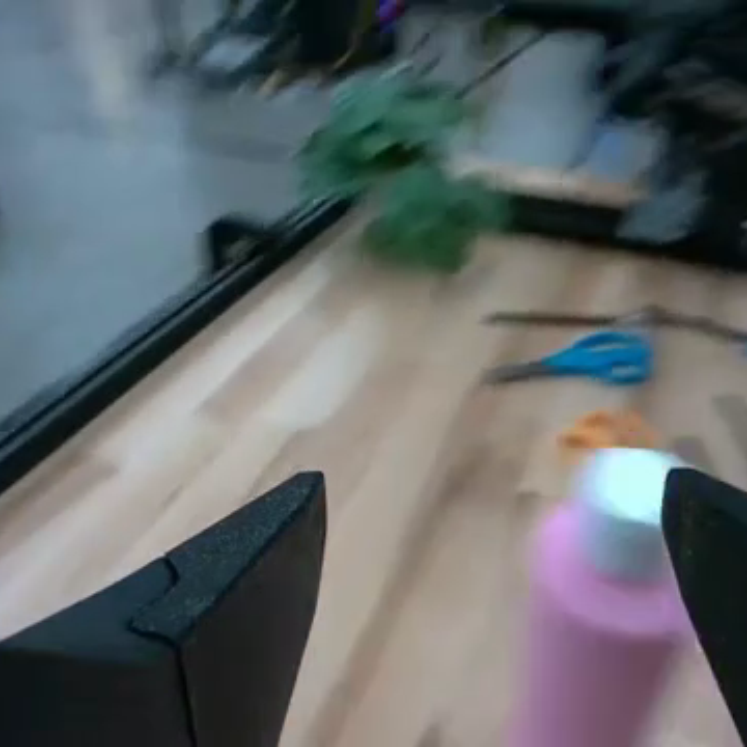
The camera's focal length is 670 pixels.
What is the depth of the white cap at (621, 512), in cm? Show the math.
True span: about 3.3 cm
Edges: (610, 575), (634, 449)
Span in the image = sqrt((634 - 610)^2 + (575 - 449)^2) = 128 px
Depth = focal length * true span / span in the image = 670 * 3.3 / 128 = 17.3 cm
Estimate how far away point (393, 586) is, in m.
0.332
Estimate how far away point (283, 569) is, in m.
0.083
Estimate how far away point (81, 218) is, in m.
2.725
